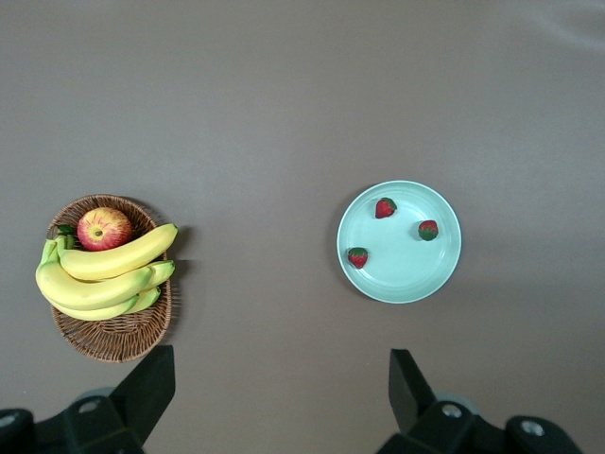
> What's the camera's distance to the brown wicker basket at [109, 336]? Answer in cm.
Roughly 62.8 cm from the viewpoint.
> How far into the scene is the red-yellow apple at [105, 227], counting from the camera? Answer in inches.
The depth is 21.8 in.
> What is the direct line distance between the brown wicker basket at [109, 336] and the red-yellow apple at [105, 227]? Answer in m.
About 0.204 m apart.
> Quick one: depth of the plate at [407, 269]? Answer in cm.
Depth: 61.0 cm.
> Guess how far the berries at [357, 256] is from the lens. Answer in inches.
The berries at [357, 256] sits about 23.1 in away.
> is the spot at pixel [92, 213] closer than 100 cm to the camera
Yes
